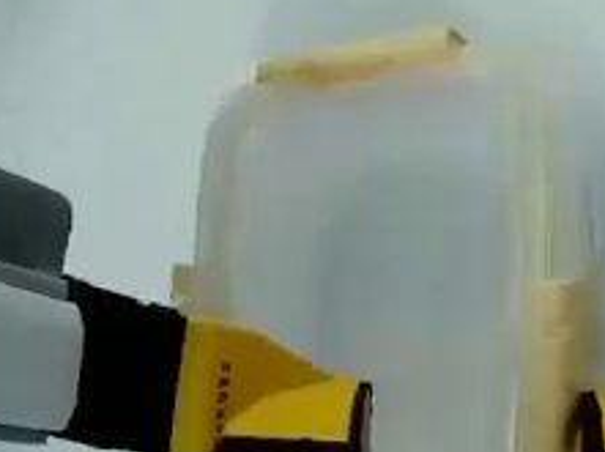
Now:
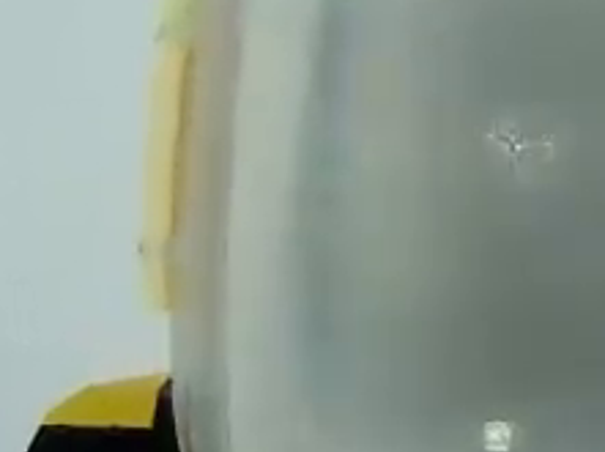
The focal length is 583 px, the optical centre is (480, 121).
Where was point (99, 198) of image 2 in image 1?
hidden
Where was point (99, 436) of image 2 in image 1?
on the gripper
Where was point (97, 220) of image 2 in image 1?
hidden
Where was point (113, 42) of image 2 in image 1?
[190, 249]
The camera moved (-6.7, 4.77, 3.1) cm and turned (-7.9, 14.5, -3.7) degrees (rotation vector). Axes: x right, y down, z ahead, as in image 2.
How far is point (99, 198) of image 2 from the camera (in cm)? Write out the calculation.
In image 1: hidden, so can't triangulate
Depth by eye ≈ 17.5 cm
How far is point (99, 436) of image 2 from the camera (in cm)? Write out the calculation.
In image 1: it moves with the camera, so can't triangulate
Depth by eye ≈ 6.7 cm
